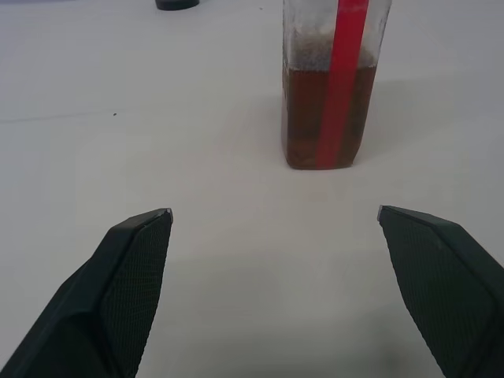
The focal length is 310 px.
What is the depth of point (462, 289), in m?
0.065
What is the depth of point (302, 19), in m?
0.139
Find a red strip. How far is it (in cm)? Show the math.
Position in the image: (331, 122)
Edge pixels: (328, 81), (352, 85)
Span in the image = sqrt((352 - 328)^2 + (85 - 81)^2) = 24 px
Physical span: about 1.2 cm
Depth = focal length * physical span / span in the image = 310 * 1.2 / 24 = 15.5 cm
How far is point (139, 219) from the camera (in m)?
0.087
